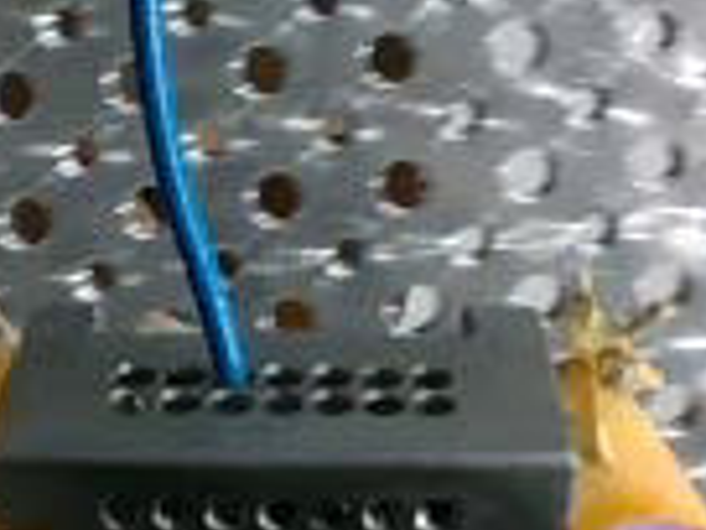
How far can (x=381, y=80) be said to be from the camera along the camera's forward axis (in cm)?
24.2

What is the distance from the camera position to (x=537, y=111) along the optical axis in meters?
0.244

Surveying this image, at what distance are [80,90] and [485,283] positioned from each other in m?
0.070

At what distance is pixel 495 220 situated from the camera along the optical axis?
0.246 metres

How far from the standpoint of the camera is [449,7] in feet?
0.790

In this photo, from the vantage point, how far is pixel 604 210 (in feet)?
0.809

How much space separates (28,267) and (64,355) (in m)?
0.125

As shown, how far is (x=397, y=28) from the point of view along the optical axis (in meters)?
0.241

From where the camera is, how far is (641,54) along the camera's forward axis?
0.799 ft

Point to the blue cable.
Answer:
[153, 28]

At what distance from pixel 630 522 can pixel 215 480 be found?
0.030 meters

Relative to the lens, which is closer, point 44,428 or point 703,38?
point 44,428

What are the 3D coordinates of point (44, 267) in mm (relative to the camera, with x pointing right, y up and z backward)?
(-49, 0, -243)

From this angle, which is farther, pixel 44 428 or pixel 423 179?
pixel 423 179

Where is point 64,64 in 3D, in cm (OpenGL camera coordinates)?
(-4.4, 3.1, -23.9)

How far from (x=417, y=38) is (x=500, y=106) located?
1.7 centimetres

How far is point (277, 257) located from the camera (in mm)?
244

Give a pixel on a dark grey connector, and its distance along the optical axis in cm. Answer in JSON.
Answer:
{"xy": [272, 418], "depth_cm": 11.5}
